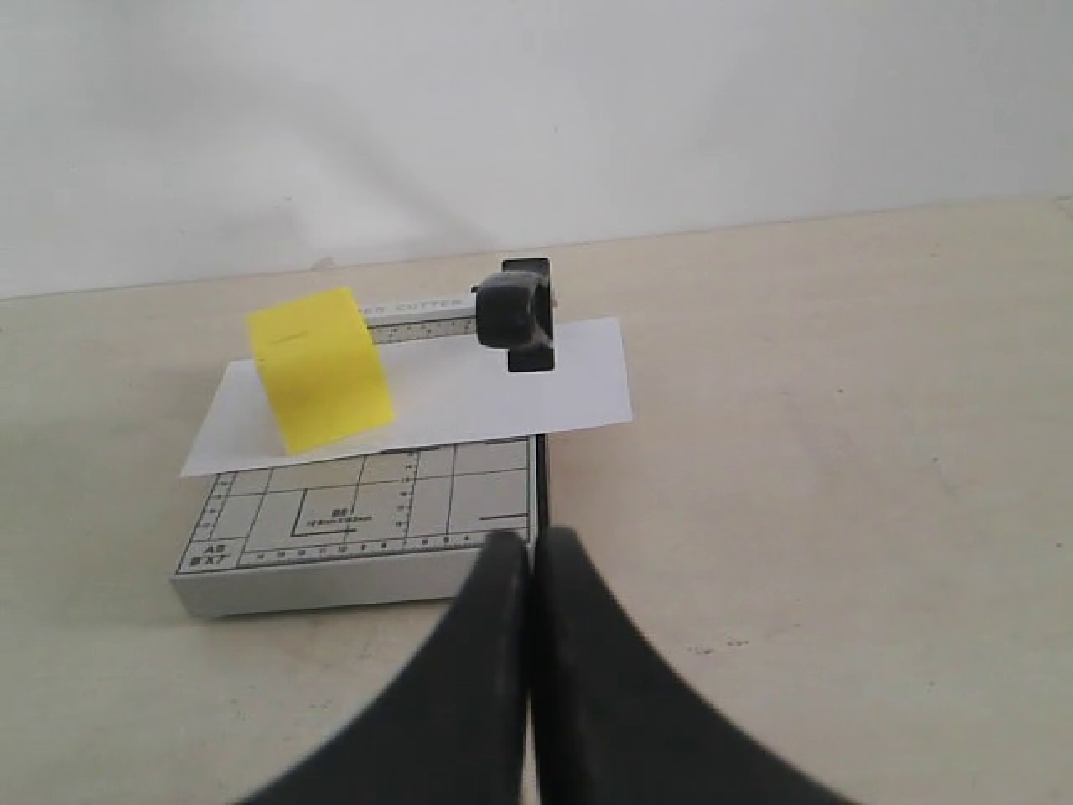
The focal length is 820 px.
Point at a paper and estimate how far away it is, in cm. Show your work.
Location: (319, 368)
Edge pixels: (295, 301), (343, 436)
Span in the image = sqrt((343 - 295)**2 + (436 - 301)**2) = 143 px
Actual span ~ 8.2 cm
Distance = focal length * actual span / span in the image = 820 * 8.2 / 143 = 47.0 cm
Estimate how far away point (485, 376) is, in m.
0.498
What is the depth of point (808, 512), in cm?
43.2
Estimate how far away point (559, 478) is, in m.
0.475
